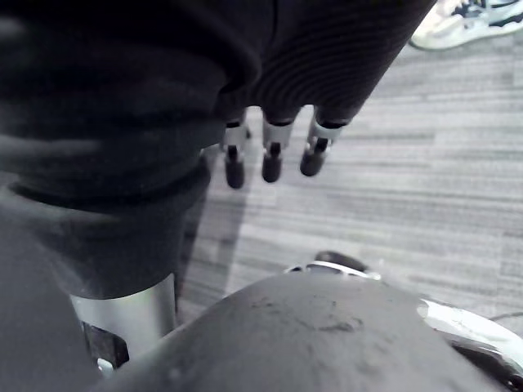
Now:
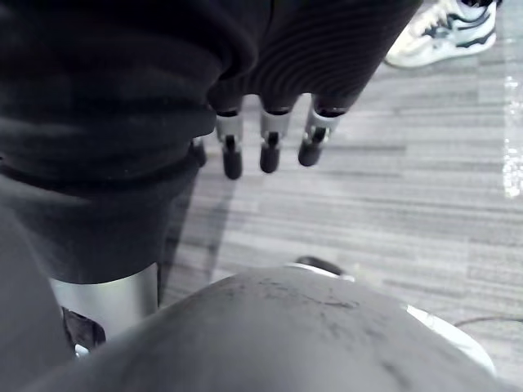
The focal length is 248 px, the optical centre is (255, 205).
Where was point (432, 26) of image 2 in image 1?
[463, 4]
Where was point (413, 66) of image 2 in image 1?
[442, 48]
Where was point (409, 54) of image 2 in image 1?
[437, 35]
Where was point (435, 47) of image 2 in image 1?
[466, 27]
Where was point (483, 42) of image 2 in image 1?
[519, 21]
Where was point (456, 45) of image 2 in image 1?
[489, 24]
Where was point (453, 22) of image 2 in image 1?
[485, 0]
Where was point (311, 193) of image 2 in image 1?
[332, 186]
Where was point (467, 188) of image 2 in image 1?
[501, 178]
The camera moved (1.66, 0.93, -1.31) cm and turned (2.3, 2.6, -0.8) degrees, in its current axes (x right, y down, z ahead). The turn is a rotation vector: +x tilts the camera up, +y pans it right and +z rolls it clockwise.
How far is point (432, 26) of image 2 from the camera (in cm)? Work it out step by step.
In image 1: (463, 4)
Lens distortion: too large to triangulate
Depth: about 52.6 cm
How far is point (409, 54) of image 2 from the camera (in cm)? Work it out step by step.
In image 1: (437, 35)
Lens distortion: small
Corrected for the turn = (437, 35) rotated by (-2.3, -2.6, 0.8) degrees = (418, 56)
Disparity in x = 418 - 409 = 9 px, too small to triangulate
Depth: about 57.1 cm
